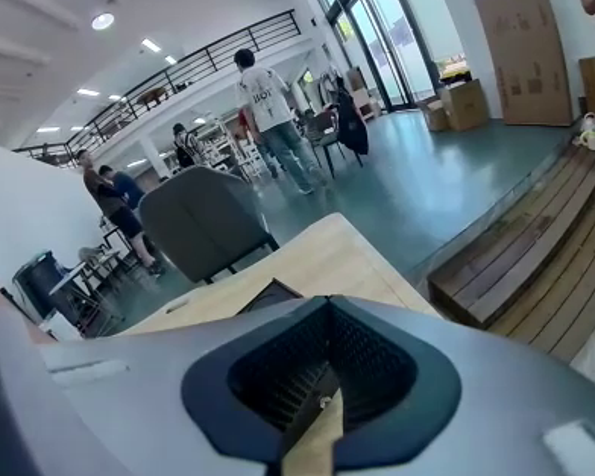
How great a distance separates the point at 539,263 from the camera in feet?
2.144

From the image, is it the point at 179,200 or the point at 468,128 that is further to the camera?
the point at 468,128

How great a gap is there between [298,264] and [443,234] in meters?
0.834

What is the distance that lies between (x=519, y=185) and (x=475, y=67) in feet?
5.348

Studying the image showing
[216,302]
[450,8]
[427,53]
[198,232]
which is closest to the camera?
[216,302]

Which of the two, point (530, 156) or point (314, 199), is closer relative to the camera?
point (530, 156)

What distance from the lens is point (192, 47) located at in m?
4.458

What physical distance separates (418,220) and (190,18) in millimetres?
6972

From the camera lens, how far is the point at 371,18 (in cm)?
256.5

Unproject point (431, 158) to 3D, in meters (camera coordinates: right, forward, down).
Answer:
(1.161, 1.686, -0.663)

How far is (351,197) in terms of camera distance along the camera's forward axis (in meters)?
1.912

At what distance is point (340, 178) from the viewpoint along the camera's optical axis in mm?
2395

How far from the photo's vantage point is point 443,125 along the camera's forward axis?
1965 millimetres

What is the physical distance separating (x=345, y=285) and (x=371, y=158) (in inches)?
89.67

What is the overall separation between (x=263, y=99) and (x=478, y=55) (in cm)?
225.9

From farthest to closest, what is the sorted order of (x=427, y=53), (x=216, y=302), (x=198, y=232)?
(x=427, y=53)
(x=198, y=232)
(x=216, y=302)

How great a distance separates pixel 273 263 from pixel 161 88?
6656mm

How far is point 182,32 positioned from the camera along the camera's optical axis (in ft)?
13.785

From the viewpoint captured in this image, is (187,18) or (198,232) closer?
(198,232)

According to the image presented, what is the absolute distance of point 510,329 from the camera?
0.655 metres

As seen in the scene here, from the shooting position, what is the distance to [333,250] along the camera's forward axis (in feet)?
2.104

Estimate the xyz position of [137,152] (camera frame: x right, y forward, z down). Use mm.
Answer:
(-4551, 5595, -2156)

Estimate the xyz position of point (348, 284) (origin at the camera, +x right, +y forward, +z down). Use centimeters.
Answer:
(11.2, 51.4, 10.6)
